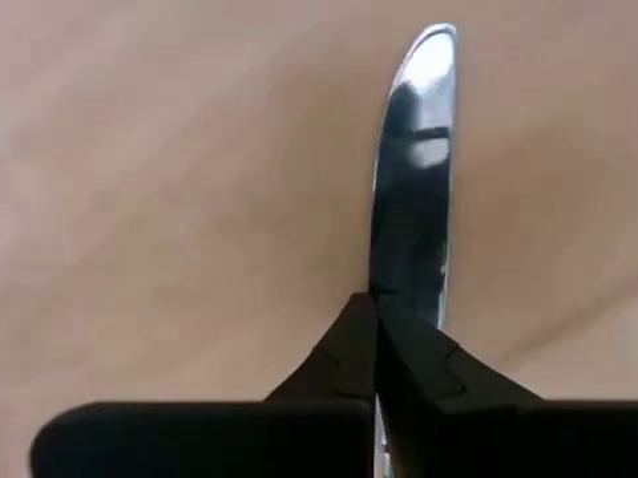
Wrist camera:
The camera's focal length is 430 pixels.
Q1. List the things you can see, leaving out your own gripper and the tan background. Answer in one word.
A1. Knife

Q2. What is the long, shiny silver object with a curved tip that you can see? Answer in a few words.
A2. a table knife

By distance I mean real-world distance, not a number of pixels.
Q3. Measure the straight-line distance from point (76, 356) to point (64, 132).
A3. Measured in 3D, the distance from point (76, 356) to point (64, 132) is 0.056 m.

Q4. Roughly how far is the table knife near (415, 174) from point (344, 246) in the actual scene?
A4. The distance from the table knife near (415, 174) to point (344, 246) is 0.023 m.

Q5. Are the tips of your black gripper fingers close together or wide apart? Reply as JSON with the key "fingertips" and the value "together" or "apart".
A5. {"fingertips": "together"}

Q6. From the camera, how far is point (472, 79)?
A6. In this image, the depth of point (472, 79) is roughly 0.090 m.

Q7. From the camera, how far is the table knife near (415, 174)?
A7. The scene depth at the table knife near (415, 174) is 0.096 m.

